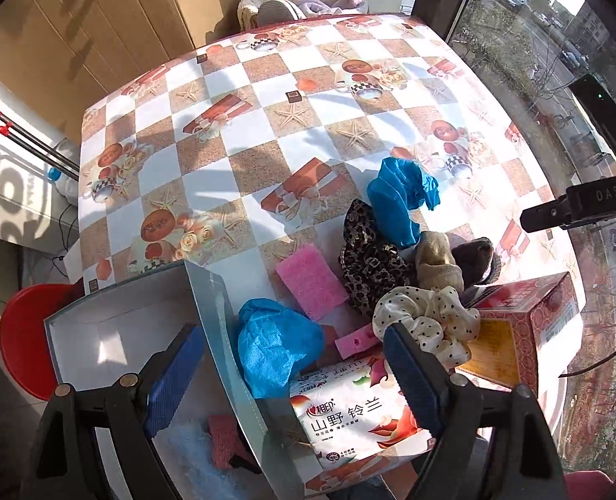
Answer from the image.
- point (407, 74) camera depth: 349 mm
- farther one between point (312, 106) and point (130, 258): point (312, 106)
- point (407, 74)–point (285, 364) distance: 467 mm
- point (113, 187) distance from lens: 296 mm
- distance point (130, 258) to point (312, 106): 320 mm
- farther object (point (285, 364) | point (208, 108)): point (208, 108)
